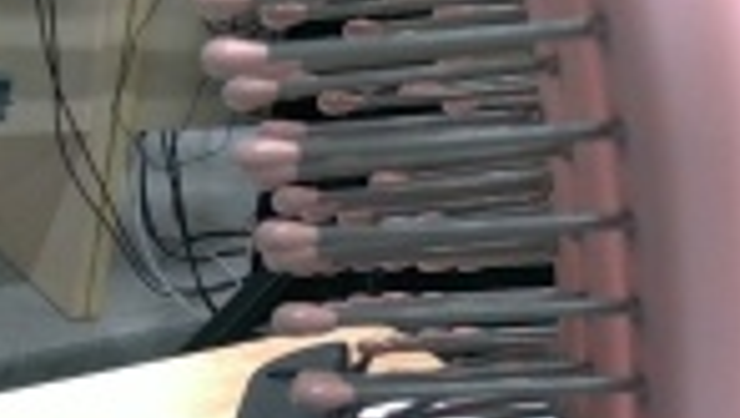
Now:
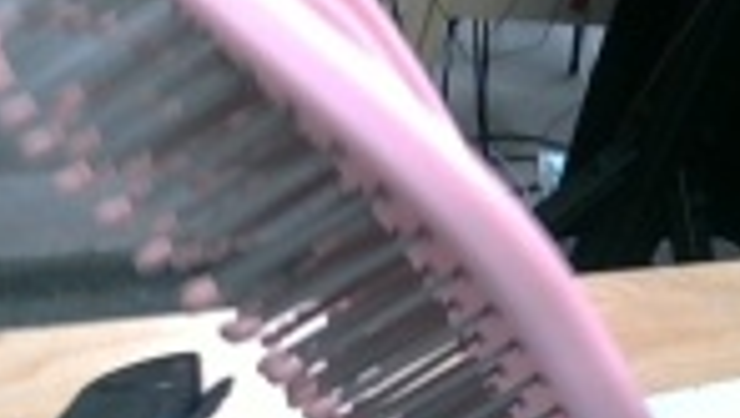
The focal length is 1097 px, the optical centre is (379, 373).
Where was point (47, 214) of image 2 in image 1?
out of view
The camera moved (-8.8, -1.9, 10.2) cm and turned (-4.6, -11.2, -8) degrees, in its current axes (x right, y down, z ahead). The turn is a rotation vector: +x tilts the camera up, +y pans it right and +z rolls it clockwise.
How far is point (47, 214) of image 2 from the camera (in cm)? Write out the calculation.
In image 1: out of view, so can't triangulate
Depth by eye ≈ 151.5 cm
